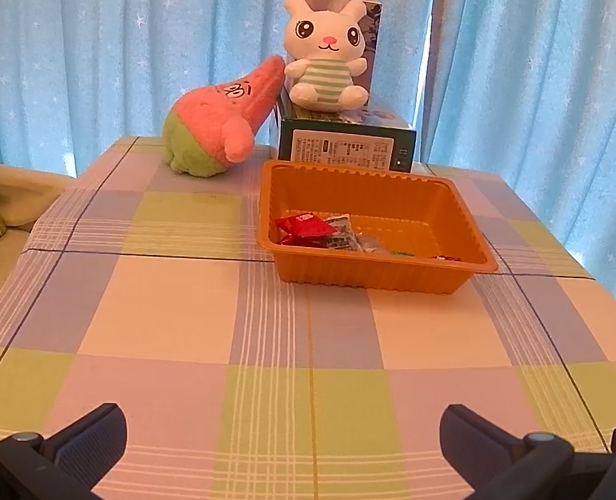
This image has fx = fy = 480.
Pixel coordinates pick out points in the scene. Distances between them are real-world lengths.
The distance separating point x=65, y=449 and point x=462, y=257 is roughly 55.6 centimeters.
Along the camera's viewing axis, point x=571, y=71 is 88.7 centimeters out.
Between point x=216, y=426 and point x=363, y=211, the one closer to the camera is point x=216, y=426.
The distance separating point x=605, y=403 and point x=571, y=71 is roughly 76.2 centimeters.
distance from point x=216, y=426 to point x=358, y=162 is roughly 47.4 centimeters
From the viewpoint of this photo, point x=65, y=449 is 9.0 centimeters away.
